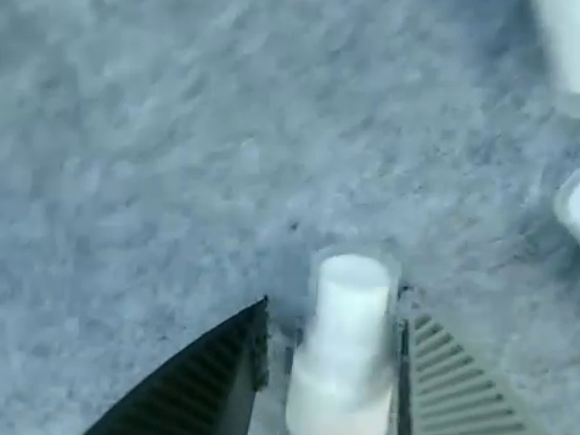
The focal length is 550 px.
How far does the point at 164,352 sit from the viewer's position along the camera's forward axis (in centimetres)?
12.2

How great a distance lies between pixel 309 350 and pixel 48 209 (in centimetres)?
5.8

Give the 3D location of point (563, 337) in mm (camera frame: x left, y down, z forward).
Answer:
(-64, 28, 128)

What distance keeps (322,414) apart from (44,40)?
88 mm

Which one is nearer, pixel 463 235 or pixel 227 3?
pixel 227 3

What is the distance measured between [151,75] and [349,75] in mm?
33

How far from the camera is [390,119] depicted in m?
0.100

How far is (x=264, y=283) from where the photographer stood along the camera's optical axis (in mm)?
115

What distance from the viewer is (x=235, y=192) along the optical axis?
0.342 feet

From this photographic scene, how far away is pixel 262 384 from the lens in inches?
4.59

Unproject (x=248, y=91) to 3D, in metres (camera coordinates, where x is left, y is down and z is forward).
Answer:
(0.007, -0.022, 0.095)

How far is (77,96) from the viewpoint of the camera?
9.4 centimetres

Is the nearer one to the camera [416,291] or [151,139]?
[151,139]

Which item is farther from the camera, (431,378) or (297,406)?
(297,406)

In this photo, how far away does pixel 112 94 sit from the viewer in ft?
0.308

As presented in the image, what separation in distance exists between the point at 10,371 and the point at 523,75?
0.121 meters

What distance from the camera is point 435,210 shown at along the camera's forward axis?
109 mm

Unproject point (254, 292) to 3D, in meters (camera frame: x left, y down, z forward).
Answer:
(0.007, 0.016, 0.116)

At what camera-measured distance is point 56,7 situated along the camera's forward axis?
8.7cm

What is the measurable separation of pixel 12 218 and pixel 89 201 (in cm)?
1.5

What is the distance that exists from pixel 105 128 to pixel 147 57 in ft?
0.048
